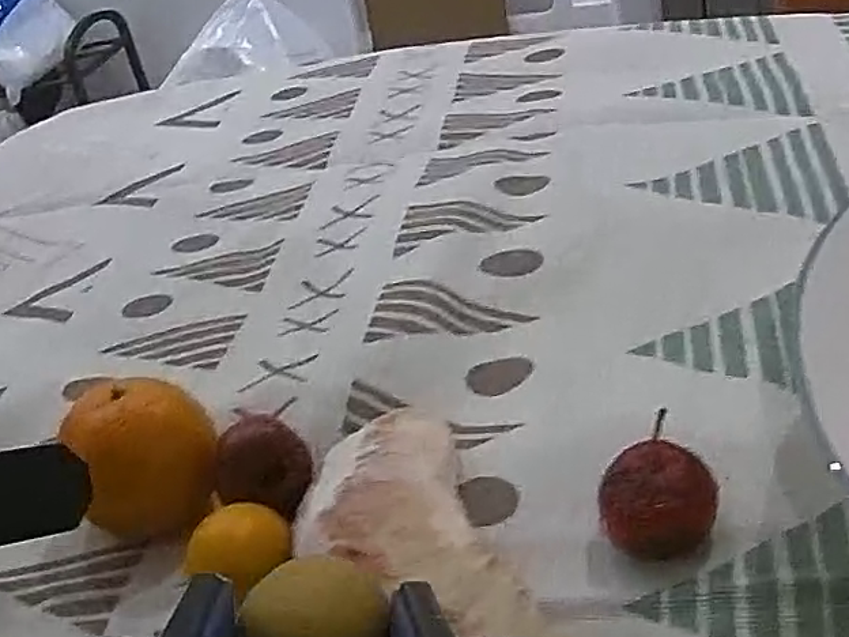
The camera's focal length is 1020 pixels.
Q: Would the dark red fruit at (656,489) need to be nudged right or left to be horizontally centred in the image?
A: left
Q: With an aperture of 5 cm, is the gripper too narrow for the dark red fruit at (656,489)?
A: no
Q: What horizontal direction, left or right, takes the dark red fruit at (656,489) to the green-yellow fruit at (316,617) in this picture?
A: left
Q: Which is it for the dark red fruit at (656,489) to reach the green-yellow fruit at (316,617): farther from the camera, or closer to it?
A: closer
